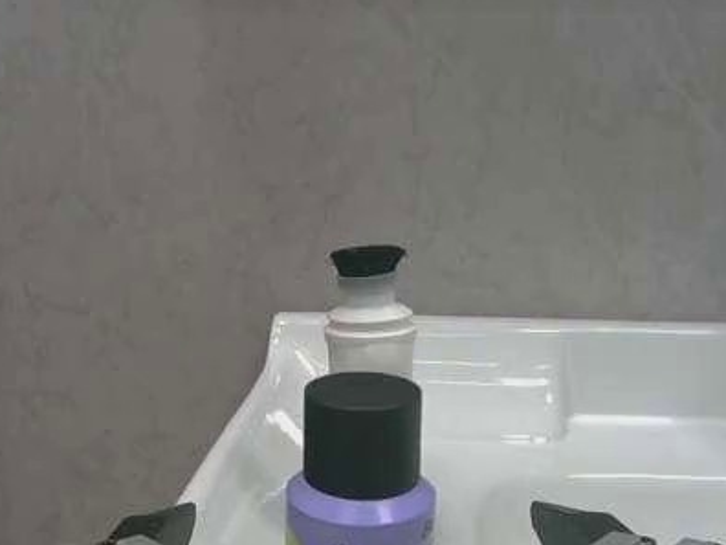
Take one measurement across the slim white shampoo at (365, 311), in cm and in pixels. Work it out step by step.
Actual size: about 3.5 cm
Edge pixels: (327, 311), (411, 311)
Size in pixels = 411 - 327 = 84 px
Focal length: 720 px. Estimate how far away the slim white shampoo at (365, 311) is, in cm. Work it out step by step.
Distance from the camera = focal length * actual size / size in pixels = 720 * 3.5 / 84 = 30.0 cm
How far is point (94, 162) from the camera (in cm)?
55.4
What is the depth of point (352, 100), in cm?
52.4
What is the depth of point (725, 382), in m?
0.522
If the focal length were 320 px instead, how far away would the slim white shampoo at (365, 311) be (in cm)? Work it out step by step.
Distance from the camera = focal length * actual size / size in pixels = 320 * 3.5 / 84 = 13.3 cm
